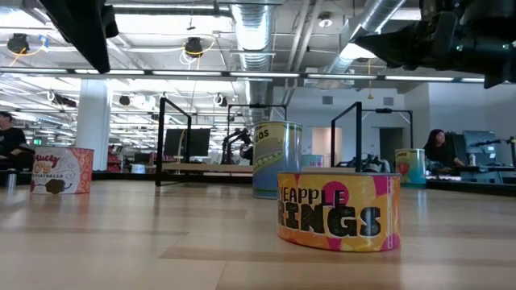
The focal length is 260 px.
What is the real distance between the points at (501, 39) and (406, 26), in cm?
12.9
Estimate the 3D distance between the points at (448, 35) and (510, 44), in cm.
13.2
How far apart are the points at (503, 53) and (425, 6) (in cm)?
12.6
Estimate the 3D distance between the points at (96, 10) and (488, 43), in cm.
49.1
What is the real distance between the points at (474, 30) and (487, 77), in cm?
7.5
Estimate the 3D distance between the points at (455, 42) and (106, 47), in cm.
44.9
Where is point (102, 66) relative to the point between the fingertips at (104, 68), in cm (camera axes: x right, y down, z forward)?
0.2, -0.1, -0.6
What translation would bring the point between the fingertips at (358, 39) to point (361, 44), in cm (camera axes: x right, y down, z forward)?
0.3, 1.0, -0.5
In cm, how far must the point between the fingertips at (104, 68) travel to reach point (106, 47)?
2.1
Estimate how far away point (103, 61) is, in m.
0.255
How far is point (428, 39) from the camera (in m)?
0.346
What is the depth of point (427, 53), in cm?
32.8
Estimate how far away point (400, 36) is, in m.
0.393
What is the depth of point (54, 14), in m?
0.230
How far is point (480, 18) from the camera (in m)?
0.389
